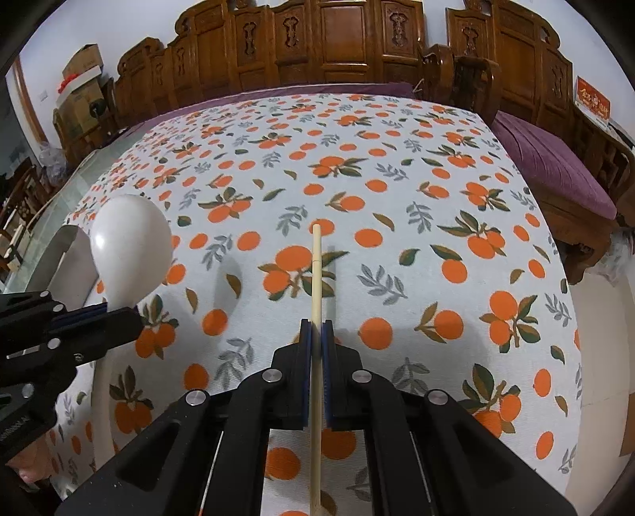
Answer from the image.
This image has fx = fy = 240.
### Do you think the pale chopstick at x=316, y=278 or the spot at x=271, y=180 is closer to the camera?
the pale chopstick at x=316, y=278

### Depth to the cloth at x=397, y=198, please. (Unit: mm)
211 mm

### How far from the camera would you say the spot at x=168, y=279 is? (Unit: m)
0.187 m

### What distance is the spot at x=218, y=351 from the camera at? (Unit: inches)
5.8 in

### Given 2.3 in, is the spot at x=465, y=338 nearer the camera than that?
nope

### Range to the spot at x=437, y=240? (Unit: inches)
7.1 in

